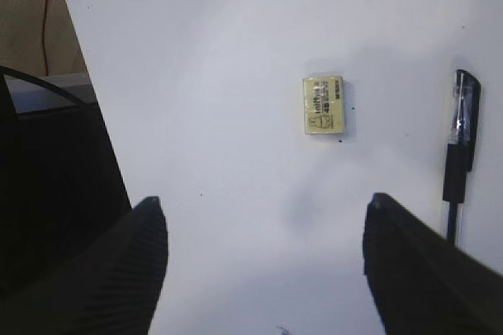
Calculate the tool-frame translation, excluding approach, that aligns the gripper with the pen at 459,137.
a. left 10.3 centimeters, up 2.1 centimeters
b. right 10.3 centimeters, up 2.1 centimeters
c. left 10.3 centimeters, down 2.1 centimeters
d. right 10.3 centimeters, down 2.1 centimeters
d.
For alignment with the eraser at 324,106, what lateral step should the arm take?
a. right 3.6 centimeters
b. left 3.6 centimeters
a.
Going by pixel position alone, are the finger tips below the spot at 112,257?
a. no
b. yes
a.
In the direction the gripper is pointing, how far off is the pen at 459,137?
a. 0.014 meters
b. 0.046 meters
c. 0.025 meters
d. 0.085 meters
d.
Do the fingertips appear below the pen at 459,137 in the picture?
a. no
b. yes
b.
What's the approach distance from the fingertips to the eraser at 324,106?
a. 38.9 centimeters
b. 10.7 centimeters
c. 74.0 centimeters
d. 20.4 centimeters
b.
